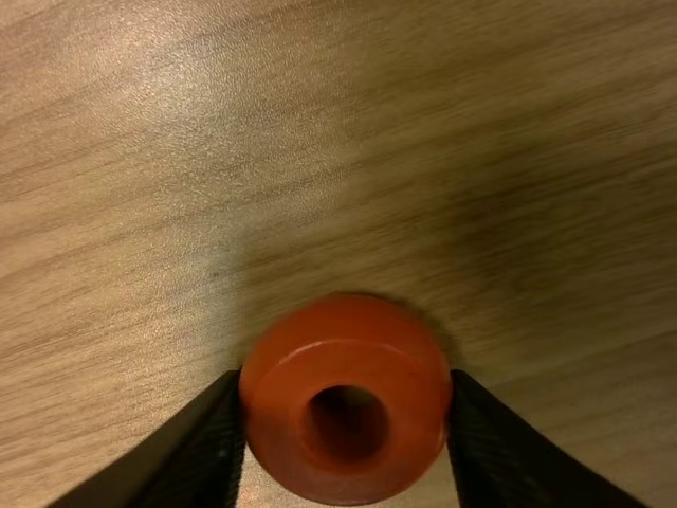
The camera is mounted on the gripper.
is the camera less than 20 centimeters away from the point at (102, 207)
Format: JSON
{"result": true}

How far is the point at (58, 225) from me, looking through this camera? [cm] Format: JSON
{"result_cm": 8.7}

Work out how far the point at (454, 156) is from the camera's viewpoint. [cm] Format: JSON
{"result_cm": 8.3}

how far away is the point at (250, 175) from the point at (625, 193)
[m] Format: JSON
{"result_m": 0.077}

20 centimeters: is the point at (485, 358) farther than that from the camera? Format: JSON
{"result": false}

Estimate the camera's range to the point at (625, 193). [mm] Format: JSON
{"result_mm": 85}

